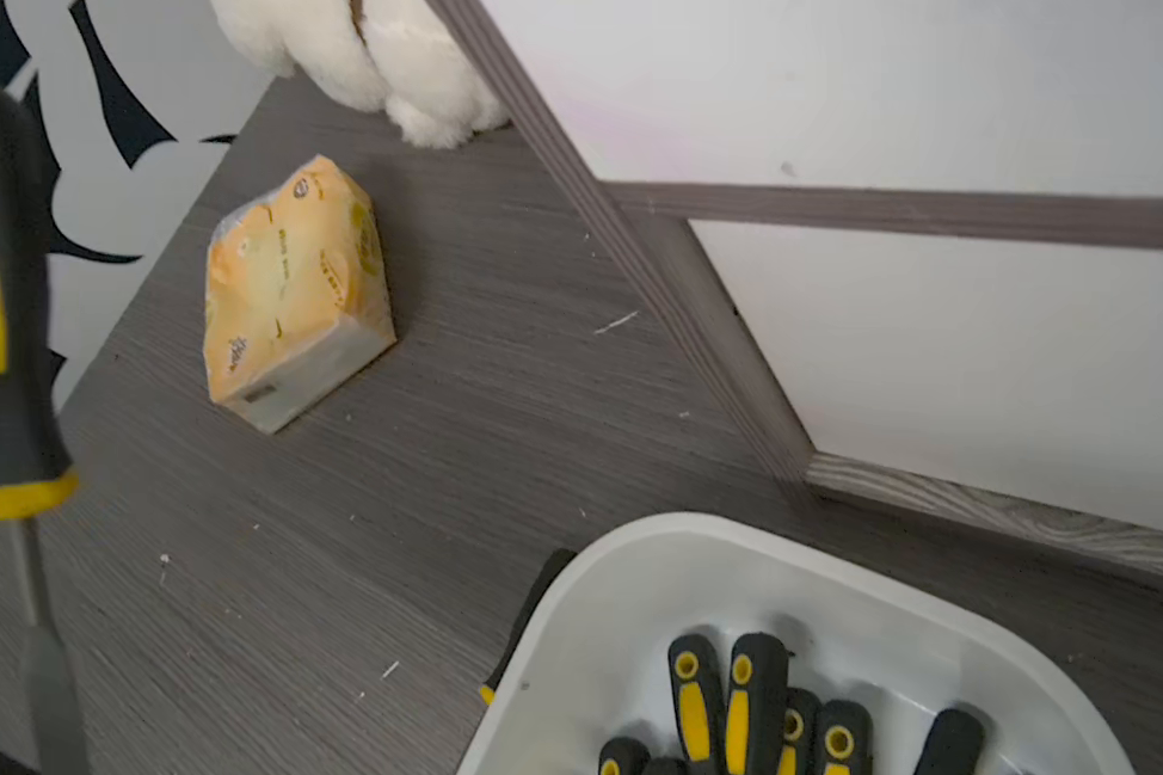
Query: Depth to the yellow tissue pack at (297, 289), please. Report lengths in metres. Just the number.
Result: 0.426
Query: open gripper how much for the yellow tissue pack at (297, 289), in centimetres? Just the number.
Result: 11.3
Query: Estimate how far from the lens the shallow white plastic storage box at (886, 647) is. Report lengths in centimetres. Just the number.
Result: 22.6
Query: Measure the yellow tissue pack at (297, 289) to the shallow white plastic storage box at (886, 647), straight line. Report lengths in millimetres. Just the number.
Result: 337
